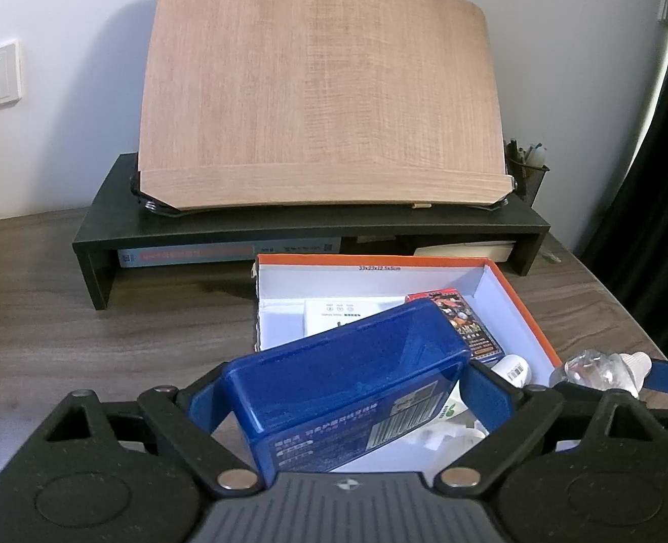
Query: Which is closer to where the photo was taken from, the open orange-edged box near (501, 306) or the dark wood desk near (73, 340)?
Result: The dark wood desk.
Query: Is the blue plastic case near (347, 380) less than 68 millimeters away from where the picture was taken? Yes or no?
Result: No.
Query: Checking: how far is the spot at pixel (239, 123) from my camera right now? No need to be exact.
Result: ~313 millimeters.
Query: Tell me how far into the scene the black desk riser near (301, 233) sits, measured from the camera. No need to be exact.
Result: ~312 millimeters.
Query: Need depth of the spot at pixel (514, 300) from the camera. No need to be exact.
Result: ~318 millimeters.
